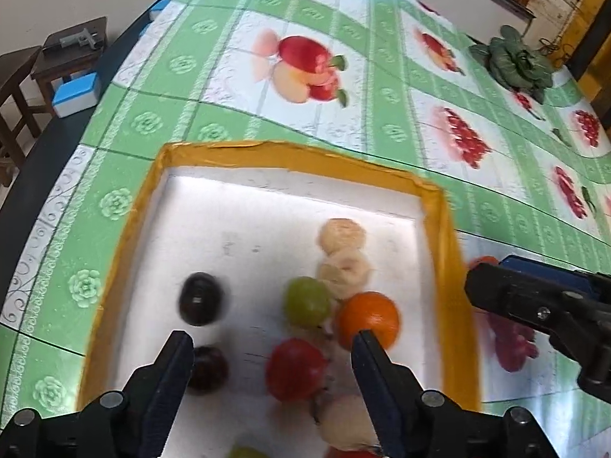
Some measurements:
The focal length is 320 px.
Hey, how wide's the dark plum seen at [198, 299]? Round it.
2cm
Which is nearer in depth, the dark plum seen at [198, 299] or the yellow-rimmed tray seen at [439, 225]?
the dark plum
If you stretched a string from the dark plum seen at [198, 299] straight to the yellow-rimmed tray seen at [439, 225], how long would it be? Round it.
15cm
